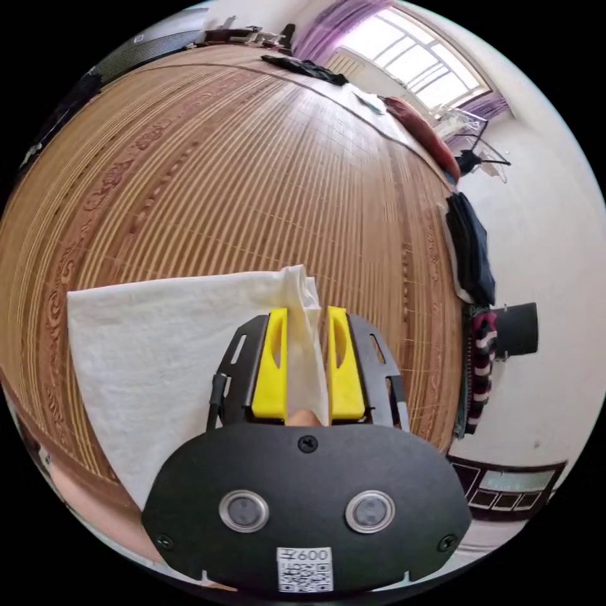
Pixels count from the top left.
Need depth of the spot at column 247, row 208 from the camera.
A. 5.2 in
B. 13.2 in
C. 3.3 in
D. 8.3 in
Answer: D
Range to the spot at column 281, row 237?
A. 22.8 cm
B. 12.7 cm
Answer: A
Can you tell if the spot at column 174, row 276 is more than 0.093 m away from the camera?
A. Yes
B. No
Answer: A
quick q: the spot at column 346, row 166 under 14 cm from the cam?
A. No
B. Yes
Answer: A
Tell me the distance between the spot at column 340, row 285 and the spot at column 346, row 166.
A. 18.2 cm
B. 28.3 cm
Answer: B
